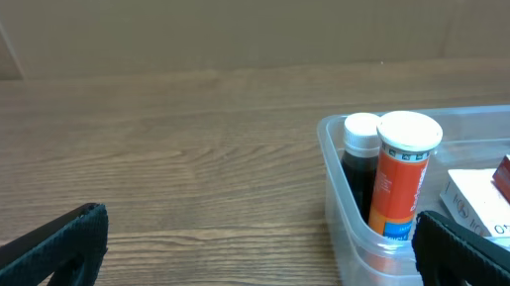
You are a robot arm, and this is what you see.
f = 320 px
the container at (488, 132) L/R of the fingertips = right
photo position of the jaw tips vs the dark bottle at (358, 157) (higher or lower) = lower
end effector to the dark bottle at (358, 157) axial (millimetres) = 120
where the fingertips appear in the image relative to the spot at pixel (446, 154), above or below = below
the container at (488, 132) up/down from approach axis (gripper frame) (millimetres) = 68 down
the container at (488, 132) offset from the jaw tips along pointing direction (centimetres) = 17.1
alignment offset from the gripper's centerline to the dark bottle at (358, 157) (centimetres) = 7.1 to the right and 6.0 down
